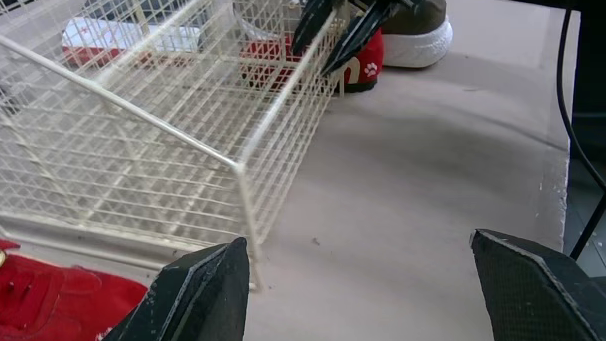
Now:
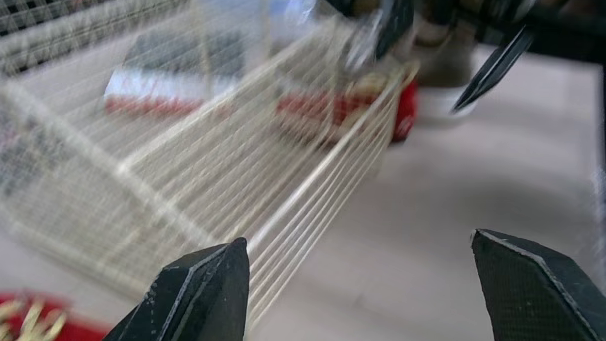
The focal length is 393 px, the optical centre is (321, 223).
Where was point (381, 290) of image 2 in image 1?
[335, 229]
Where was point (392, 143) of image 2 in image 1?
[357, 87]
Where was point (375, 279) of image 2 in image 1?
[329, 219]
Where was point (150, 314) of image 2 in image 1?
on the gripper
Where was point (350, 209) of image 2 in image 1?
[310, 152]
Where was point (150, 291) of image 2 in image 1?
on the gripper
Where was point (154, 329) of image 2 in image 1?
on the gripper
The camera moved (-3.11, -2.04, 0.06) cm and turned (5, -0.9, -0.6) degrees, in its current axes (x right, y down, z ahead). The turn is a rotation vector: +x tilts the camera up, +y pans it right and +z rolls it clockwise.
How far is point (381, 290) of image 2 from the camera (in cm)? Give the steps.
Match in image 1: (335, 229)
Lens distortion: small
Corrected for the turn = (335, 229) rotated by (-5, 0.9, 0.6) degrees = (341, 264)
Parallax in x = 341 − 381 = -40 px
Pixels from centre = 341 − 321 = 20 px
Depth = (focal length × move right − pixels from centre × move ahead) / parallax = (393 × (-3.11) − 20 × 0.06) / (-40) = (-1222.23 − 1.2) / (-40) = -1223.43 / (-40) = 30.6 cm
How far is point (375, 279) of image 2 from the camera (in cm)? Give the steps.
Match in image 1: (329, 219)
Lens distortion: small
Corrected for the turn = (329, 219) rotated by (-5, 0.9, 0.6) degrees = (335, 253)
Parallax in x = 335 − 375 = -40 px
Pixels from centre = 335 − 321 = 14 px
Depth = (focal length × move right − pixels from centre × move ahead) / parallax = (393 × (-3.11) − 14 × 0.06) / (-40) = (-1222.23 − 0.84) / (-40) = -1223.07 / (-40) = 30.6 cm
